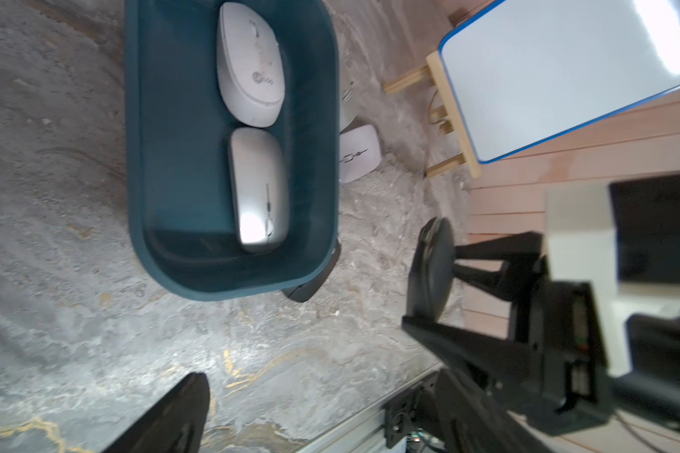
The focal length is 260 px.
Which lateral direction increases the gripper's distance from the silver mouse?
(A) left
(B) right
=> B
As pictured, is the teal storage box located at (183, 124) to the right or the left of the gripper fingers?
(A) right
(B) left
=> B
Would the fingertips end up beyond the teal storage box located at (183, 124) if the gripper moved forward exactly 7 centimetres?
(A) Yes
(B) No
=> B
